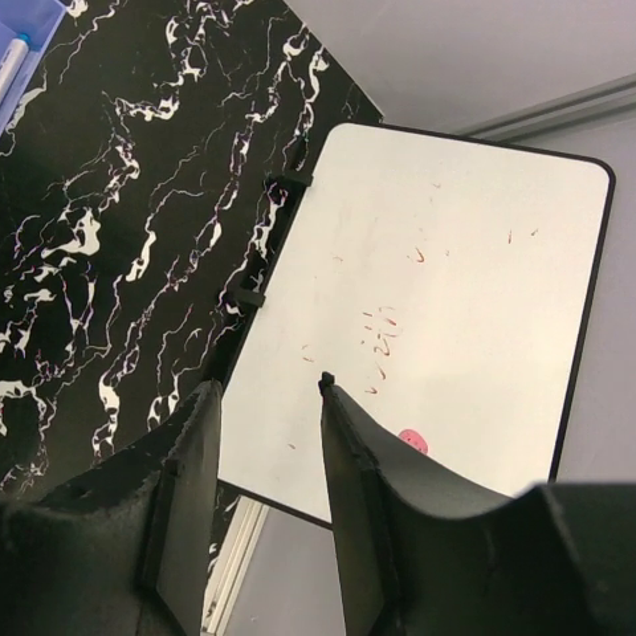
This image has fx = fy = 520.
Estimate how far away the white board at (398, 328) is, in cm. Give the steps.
Real size: about 28.3 cm
Opposite edges: (266, 300), (571, 365)
Size in pixels = sqrt((571 - 266)^2 + (365 - 300)^2) = 312 px
Depth = focal length * real size / size in pixels = 520 * 28.3 / 312 = 47.2 cm
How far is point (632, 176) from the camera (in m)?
0.49
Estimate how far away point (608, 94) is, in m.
0.52
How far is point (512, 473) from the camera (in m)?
0.43
